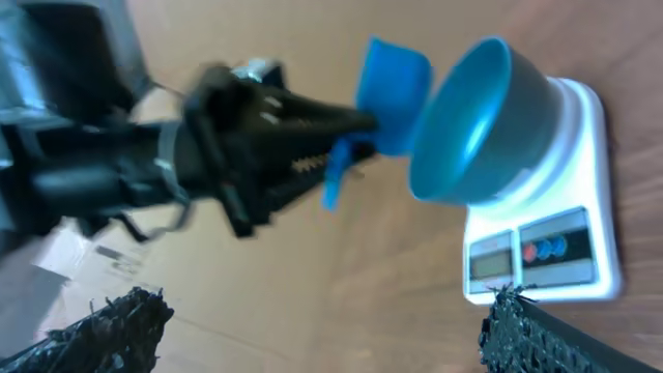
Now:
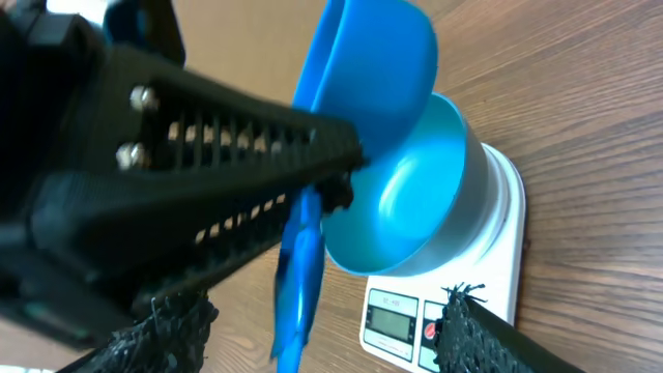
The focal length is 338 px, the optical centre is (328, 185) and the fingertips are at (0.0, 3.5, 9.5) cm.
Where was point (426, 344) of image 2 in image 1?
[530, 264]
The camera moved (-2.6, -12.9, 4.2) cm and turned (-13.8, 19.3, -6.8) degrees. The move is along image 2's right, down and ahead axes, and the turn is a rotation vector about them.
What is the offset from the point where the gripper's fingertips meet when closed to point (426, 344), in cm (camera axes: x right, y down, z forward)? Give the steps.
Same point in image 1: (530, 264)
Lens distortion: small
Corrected for the turn = (530, 264) rotated by (13.8, -19.3, 6.8) degrees = (389, 190)
Disparity in y = 190 - 344 = -154 px
Pixels from centre = 190 - 185 = 5 px
Depth = (focal length * move down - pixels from centre * move ahead) / disparity = (338 * (-12.9) - 5 * 4.2) / (-154) = (-4360.2 - 21) / (-154) = -4381.2 / (-154) = 28.4 cm
Right of the camera: about 8.3 cm
Down from the camera: about 13.5 cm
Offset = (right, down, depth) - fingertips = (8.3, 13.5, 28.4) - (0.0, 3.5, 9.5) = (8.3, 10.0, 18.9) cm
If I closed now, would that point be between the fingertips? no
